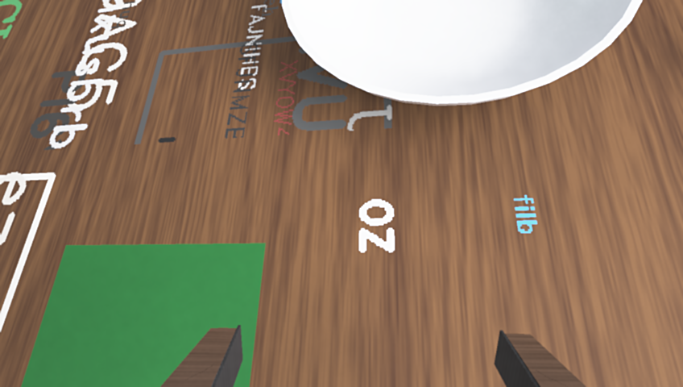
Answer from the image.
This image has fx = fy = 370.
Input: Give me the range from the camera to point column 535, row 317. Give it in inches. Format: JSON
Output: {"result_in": 5.4}
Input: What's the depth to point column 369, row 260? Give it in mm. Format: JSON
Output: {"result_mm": 156}
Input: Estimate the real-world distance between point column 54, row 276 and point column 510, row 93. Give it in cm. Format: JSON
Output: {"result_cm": 21.8}
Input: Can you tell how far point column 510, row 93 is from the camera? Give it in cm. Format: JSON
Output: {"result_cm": 13.5}
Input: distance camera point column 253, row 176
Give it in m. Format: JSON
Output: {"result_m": 0.181}
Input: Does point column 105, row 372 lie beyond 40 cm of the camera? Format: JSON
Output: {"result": false}
